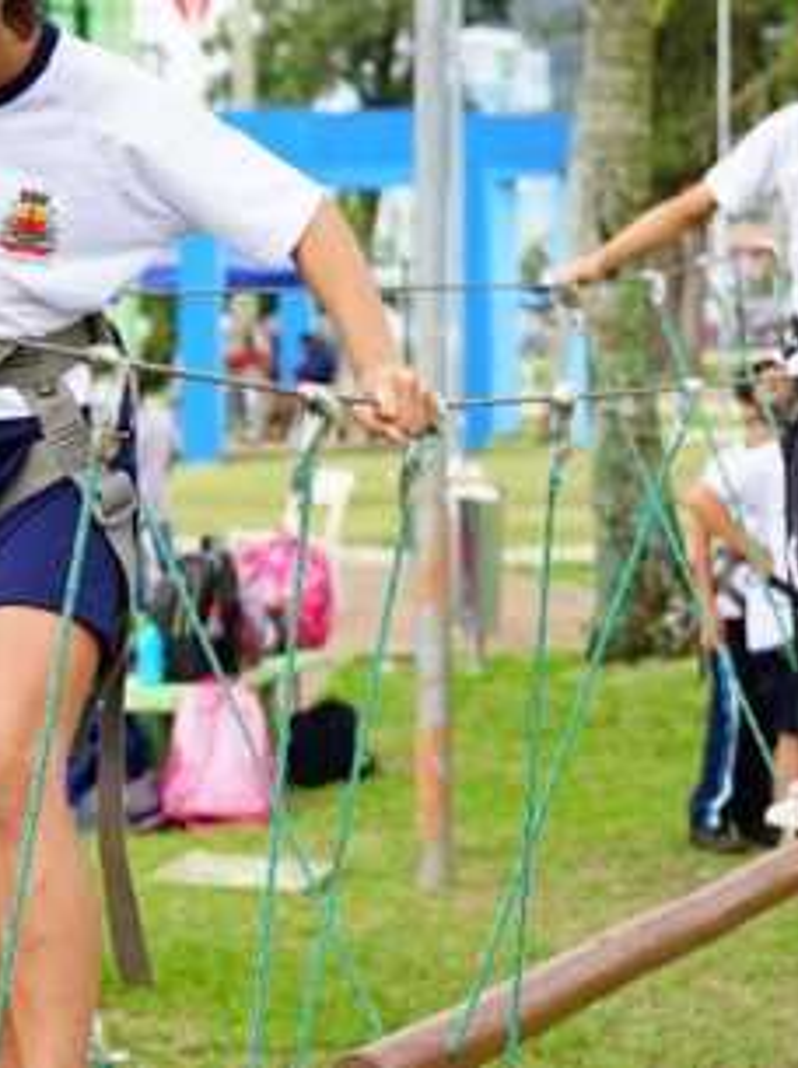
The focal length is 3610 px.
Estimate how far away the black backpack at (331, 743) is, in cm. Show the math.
Edges: (331, 696), (330, 786)
Actual span ≈ 27.5 cm
Span in pixels = √((331 − 330)² + (786 − 696)²) = 90 px
Depth = focal length × actual span / span in pixels = 3610 × 27.5 / 90 = 1103.1 cm
